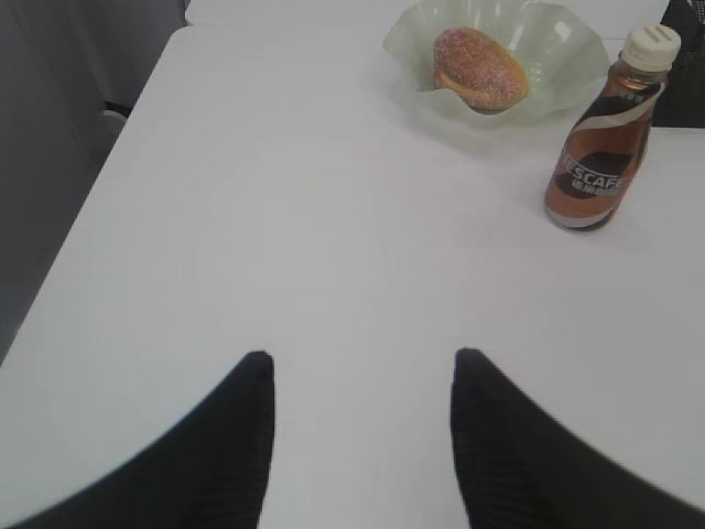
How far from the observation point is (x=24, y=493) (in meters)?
0.34

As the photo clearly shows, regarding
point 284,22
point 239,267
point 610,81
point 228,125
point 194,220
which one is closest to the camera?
point 610,81

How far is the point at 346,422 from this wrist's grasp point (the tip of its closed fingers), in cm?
25.3

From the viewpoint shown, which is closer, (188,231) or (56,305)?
(56,305)

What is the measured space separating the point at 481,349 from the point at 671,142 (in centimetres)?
31.1

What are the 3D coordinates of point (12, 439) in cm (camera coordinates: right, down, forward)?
(-22.2, 12.6, 35.6)

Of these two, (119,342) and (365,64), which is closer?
(119,342)

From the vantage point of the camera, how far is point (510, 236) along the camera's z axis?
459mm

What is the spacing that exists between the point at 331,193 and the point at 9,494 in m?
0.32

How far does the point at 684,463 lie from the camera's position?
1.122 ft

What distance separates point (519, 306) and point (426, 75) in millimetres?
273

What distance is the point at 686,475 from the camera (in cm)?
33.7

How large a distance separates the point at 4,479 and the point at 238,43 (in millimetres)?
504

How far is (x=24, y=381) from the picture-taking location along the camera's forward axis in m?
0.38

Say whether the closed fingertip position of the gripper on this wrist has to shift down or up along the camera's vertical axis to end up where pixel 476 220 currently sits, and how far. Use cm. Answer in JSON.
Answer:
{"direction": "up", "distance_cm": 5.3}

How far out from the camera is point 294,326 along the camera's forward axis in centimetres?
40.4

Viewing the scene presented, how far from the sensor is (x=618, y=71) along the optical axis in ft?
1.17

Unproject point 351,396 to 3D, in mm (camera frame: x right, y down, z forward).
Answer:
(-1, 102, 370)

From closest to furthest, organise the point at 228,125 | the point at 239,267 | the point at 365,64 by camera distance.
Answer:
the point at 239,267, the point at 228,125, the point at 365,64

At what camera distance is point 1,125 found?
0.87m

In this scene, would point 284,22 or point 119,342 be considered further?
point 284,22

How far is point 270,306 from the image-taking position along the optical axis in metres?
0.41

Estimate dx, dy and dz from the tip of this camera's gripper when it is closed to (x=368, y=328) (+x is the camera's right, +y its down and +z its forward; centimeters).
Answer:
(0.9, 3.0, 28.2)

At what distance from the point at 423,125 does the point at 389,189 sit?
99mm

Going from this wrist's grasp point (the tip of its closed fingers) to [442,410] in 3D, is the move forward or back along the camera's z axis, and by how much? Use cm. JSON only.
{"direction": "forward", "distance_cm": 24.3}

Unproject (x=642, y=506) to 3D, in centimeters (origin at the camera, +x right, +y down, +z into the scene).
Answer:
(3.4, 3.1, 6.4)

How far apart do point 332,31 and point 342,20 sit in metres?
0.03
